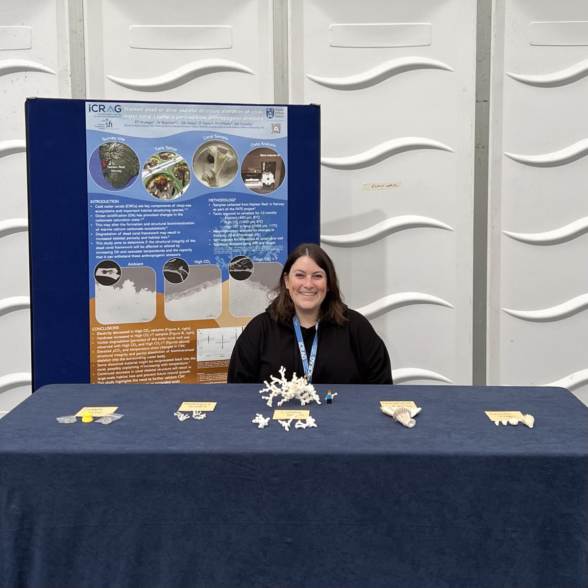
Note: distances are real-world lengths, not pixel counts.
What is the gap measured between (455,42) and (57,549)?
3.04 metres

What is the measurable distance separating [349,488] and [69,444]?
0.66m

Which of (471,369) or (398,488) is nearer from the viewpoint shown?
(398,488)

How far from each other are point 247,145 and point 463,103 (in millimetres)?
1307

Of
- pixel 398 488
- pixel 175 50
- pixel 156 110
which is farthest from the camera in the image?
pixel 175 50

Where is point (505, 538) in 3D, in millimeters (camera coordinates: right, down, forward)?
(482, 555, 1327)

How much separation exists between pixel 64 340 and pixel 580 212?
283 cm

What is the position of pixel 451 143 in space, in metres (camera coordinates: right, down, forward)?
(0.87, -0.83, 3.24)

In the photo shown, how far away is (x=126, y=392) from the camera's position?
1785mm

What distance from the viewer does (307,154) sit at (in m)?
2.77

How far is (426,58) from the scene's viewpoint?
319 cm

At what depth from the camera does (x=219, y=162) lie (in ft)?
8.85

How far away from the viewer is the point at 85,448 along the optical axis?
52.9 inches

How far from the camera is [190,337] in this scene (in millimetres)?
2721

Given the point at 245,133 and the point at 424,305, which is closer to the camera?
the point at 245,133

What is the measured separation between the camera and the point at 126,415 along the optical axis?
5.15ft

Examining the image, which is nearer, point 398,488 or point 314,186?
point 398,488

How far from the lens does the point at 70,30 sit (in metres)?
3.05

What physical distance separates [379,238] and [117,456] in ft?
7.39

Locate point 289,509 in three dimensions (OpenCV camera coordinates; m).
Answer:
(-0.01, 0.50, 1.35)

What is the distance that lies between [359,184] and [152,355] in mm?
1469

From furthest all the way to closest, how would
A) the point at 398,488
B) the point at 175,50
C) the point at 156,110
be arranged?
the point at 175,50 > the point at 156,110 > the point at 398,488

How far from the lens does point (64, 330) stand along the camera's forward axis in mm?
2576
